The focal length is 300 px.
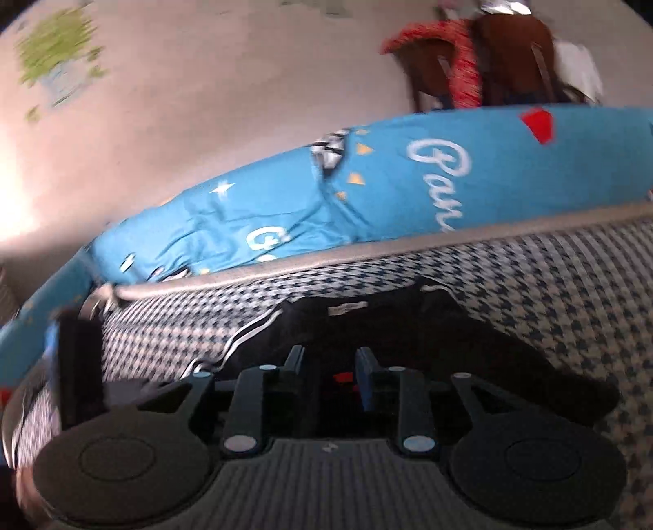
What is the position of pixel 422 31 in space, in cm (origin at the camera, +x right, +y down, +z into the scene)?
(35.6, -96.6, 82.7)

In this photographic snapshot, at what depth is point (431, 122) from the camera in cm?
38.3

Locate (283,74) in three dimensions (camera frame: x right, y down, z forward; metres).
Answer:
(-0.183, -0.840, 1.006)

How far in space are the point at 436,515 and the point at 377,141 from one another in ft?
1.47

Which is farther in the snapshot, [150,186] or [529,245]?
[150,186]

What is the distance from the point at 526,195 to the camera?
36.4cm

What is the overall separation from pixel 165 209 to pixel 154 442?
24.11 inches

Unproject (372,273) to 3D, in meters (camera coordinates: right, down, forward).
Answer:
(0.057, -0.014, 0.407)

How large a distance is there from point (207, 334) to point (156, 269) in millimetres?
306

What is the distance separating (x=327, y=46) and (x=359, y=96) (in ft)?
0.96

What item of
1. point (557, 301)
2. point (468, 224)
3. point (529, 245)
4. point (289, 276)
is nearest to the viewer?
point (557, 301)

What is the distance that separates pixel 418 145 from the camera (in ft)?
1.28

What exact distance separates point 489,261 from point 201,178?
3.179ft

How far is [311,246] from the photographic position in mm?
482

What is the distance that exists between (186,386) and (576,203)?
515 millimetres

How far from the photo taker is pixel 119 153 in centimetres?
75.7

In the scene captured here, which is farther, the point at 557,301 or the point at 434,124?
the point at 434,124

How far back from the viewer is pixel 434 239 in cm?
41.4

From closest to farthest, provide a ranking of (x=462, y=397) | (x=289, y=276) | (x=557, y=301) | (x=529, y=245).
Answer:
(x=462, y=397), (x=557, y=301), (x=529, y=245), (x=289, y=276)

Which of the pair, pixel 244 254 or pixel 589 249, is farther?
pixel 244 254

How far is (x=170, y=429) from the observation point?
0.182 feet

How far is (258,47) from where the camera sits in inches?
35.63

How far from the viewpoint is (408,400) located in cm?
7.3
